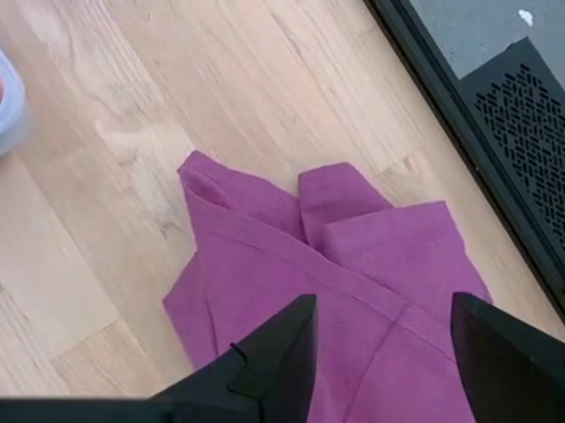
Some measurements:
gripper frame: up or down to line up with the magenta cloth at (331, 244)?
down
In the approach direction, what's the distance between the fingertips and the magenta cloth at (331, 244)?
13.9 centimeters
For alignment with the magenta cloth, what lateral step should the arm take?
1.8 centimeters to the left
